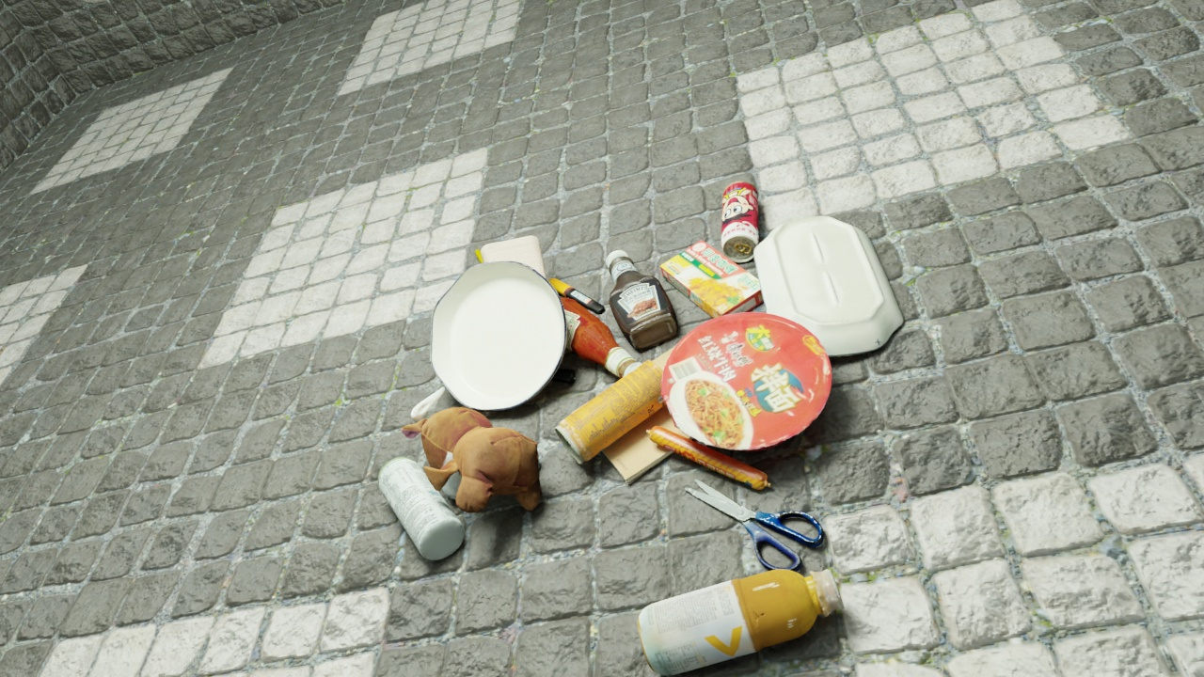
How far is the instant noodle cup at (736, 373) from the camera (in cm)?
100.2
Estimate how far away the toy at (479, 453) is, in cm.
105.8
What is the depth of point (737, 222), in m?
1.232
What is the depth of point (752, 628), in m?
0.780
